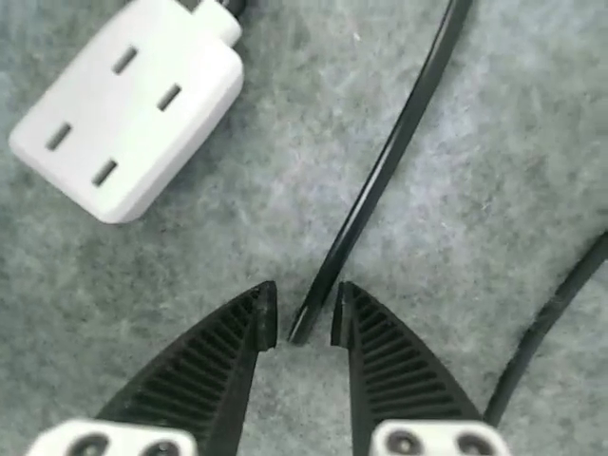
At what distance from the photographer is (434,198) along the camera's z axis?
12.7 cm

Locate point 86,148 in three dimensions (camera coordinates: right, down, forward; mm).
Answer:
(-53, -19, 109)

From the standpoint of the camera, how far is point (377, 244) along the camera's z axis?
0.425 ft

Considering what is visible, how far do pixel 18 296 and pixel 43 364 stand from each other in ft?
0.08

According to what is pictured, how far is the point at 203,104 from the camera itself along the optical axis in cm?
10.8

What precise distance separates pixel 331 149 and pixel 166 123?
46mm

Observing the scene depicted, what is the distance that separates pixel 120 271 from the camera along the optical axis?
0.13 metres

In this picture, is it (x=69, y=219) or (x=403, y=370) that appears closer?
(x=403, y=370)

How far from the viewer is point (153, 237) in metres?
0.13

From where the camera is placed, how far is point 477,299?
0.13 metres

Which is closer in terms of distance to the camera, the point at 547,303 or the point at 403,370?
the point at 403,370

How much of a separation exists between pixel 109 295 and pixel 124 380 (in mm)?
29

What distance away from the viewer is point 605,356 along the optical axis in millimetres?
134

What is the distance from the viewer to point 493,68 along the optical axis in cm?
11.9

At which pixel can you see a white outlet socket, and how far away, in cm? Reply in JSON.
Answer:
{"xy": [123, 113], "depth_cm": 10.8}

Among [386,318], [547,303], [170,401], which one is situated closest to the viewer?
[170,401]

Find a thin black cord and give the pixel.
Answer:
(379, 180)

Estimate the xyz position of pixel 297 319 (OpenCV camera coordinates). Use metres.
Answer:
(-0.001, 0.030, 0.134)

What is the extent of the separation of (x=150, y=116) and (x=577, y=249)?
0.12 m
